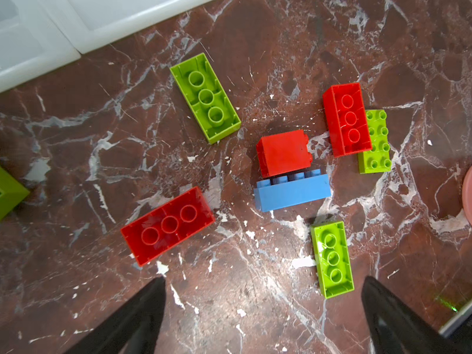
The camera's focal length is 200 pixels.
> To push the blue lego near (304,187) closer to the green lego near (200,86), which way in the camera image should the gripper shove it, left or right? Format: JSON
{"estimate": "left"}
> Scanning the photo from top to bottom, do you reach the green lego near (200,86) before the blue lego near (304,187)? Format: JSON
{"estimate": "yes"}
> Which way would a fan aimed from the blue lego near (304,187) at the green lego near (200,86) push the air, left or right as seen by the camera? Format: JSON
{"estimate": "left"}
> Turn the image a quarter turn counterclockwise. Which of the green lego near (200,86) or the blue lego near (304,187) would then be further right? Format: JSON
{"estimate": "the blue lego"}
